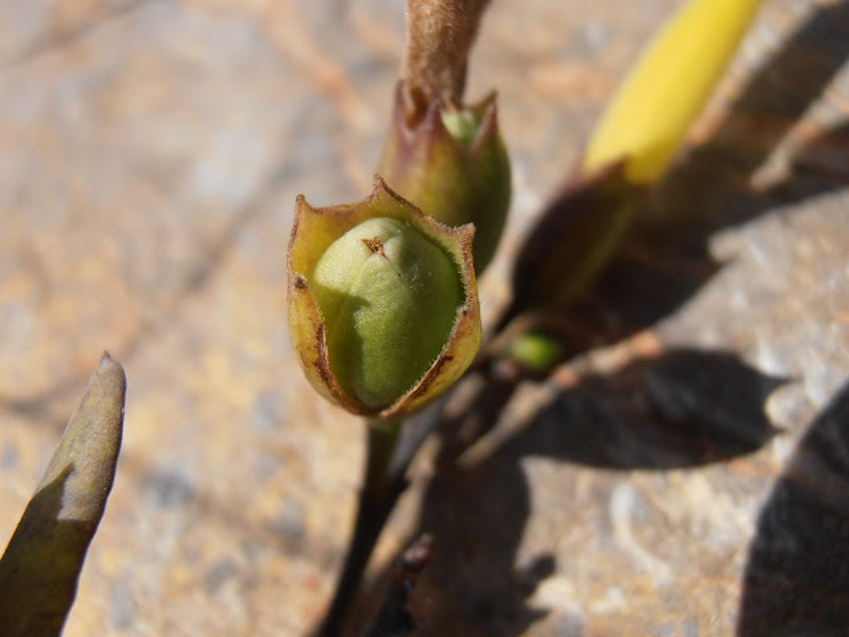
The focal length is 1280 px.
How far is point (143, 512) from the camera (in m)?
0.077
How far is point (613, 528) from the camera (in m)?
0.073
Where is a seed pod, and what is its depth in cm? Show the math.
Pixel: (381, 301)
Opposite edges: (354, 203), (407, 410)
Apparent size = sqrt((407 - 354)**2 + (410 - 203)**2) = 214 px
Actual size ~ 1.0 cm
Distance = focal length * actual size / apparent size = 1280 * 1.0 / 214 = 6.0 cm
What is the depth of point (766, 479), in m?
0.072
